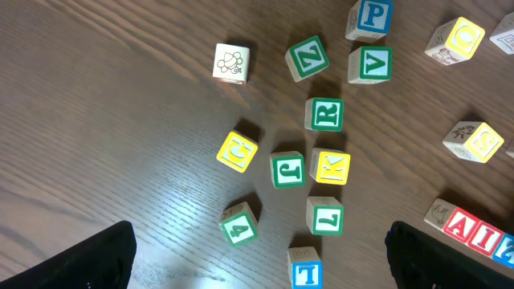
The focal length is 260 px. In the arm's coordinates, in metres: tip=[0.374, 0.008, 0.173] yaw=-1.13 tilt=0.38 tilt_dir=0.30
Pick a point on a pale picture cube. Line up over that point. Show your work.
Pale picture cube: pixel (474, 141)
Where the gripper would land: (248, 167)
Error right in the picture ≈ 0.218 m
Error up in the picture ≈ 0.026 m
Picture right, in the arm's axes = (cos(yaw), sin(yaw)) = (cos(-1.13), sin(-1.13)) = (0.427, -0.904)
Picture up, in the arm's axes = (-sin(yaw), cos(yaw)) = (0.904, 0.427)
Move = error right × picture right + error up × picture up = 0.218 × (0.427, -0.904) + 0.026 × (0.904, 0.427) = (0.117, -0.186) m
Target = tip + move = (0.374, 0.008) + (0.117, -0.186) = (0.491, -0.178) m
Distance to move = √(0.117² + (-0.186)²) = 0.220 m
Lined up before moving (within 0.02 m)? 0.220 ≥ 0.02, so no
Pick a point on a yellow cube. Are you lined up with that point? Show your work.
Yellow cube: pixel (238, 149)
Where the gripper would land: (248, 167)
Error right in the picture ≈ -0.009 m
Error up in the picture ≈ 0.018 m
Picture right, in the arm's axes = (cos(yaw), sin(yaw)) = (cos(-1.13), sin(-1.13)) = (0.427, -0.904)
Picture up, in the arm's axes = (-sin(yaw), cos(yaw)) = (0.904, 0.427)
Move = error right × picture right + error up × picture up = -0.009 × (0.427, -0.904) + 0.018 × (0.904, 0.427) = (0.012, 0.016) m
Target = tip + move = (0.374, 0.008) + (0.012, 0.016) = (0.386, 0.024) m
Distance to move = √(0.012² + 0.016²) = 0.02000 m
Lined up (within 0.02 m)? 0.02000 ≥ 0.02, so no
